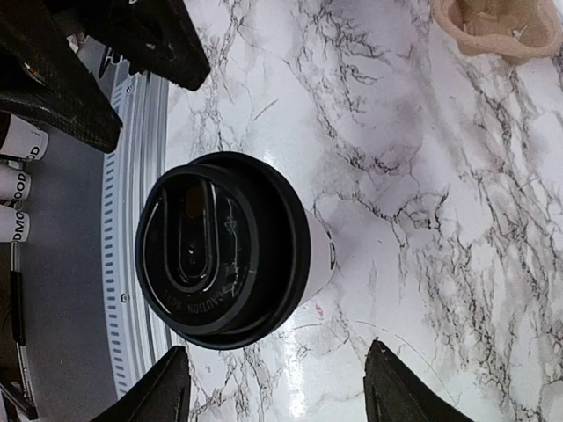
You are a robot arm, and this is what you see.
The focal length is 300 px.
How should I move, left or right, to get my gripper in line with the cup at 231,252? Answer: Left.
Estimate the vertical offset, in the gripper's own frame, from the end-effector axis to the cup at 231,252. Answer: Up 26 mm.
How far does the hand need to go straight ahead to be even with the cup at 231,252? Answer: 29 mm.
